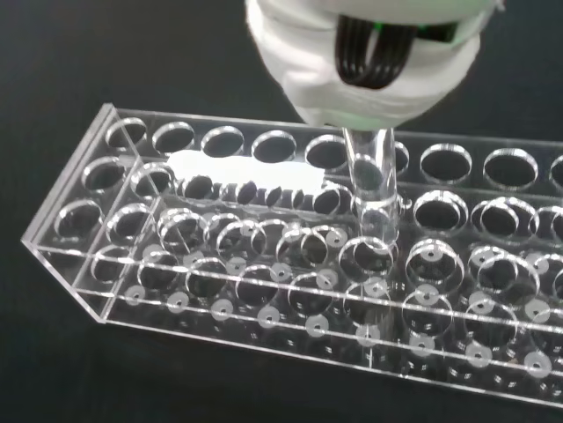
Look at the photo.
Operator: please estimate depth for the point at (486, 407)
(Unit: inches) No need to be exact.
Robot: 9 in
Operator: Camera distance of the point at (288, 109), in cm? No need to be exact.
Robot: 34 cm
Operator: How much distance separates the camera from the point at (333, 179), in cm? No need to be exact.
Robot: 22 cm
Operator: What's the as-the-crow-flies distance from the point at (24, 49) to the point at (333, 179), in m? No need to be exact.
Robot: 0.32 m
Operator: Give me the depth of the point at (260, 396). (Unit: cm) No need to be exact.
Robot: 24 cm
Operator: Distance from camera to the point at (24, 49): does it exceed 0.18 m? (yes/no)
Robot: yes
